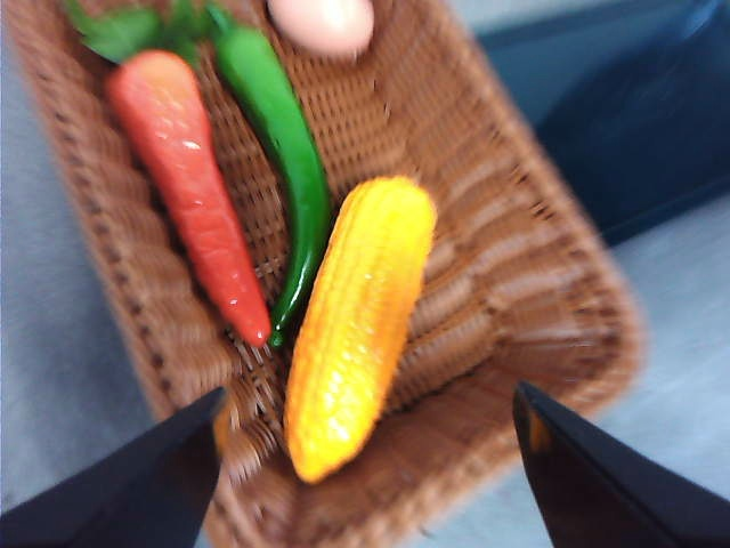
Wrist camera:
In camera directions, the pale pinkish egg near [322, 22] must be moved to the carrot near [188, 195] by 6 centimetres left, 10 centimetres down and 5 centimetres back.
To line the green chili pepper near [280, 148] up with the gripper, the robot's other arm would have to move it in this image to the right.
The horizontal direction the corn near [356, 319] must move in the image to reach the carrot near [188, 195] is left.
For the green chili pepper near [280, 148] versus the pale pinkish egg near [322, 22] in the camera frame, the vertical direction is down.
